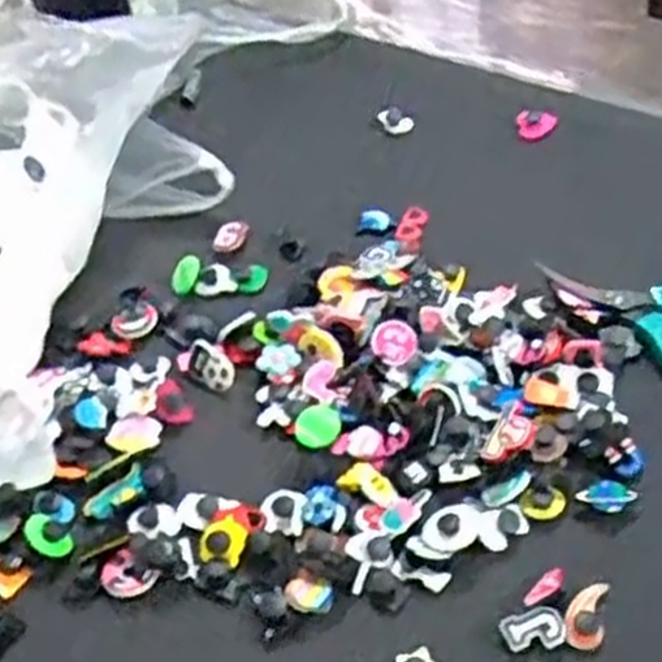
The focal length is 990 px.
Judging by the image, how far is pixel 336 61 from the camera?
751 millimetres

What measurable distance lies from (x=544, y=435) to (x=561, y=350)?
53mm

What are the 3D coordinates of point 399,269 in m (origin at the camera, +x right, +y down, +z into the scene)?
(0.041, -0.035, 0.585)

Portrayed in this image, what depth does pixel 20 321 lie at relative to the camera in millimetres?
560

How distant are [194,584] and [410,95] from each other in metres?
0.40

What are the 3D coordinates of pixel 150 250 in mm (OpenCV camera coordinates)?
(-112, -50, 646)

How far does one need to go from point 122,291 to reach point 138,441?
111mm

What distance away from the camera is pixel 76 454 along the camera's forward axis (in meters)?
0.53

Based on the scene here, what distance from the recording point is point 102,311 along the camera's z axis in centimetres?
60.0

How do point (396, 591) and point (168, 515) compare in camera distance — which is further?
point (168, 515)

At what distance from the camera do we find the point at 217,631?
17.63 inches

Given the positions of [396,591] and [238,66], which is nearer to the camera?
[396,591]

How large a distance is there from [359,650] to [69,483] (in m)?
0.18

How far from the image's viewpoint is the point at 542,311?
1.812 feet

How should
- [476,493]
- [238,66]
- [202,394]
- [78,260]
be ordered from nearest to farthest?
[476,493] → [202,394] → [78,260] → [238,66]

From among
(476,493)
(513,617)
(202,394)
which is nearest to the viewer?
(513,617)

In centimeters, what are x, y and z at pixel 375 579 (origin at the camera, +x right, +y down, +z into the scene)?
(2.1, 11.6, 45.6)

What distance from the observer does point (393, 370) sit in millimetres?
536

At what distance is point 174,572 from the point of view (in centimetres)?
46.5

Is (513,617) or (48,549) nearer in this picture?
(513,617)

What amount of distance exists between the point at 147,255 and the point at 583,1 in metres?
2.38

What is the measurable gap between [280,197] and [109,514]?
0.30 m

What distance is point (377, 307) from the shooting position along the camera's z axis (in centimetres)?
55.0
